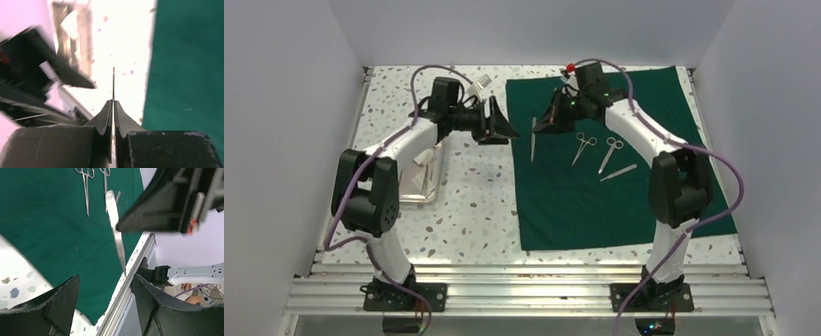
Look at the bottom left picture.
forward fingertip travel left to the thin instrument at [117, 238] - 51 mm
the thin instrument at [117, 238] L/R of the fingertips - Right
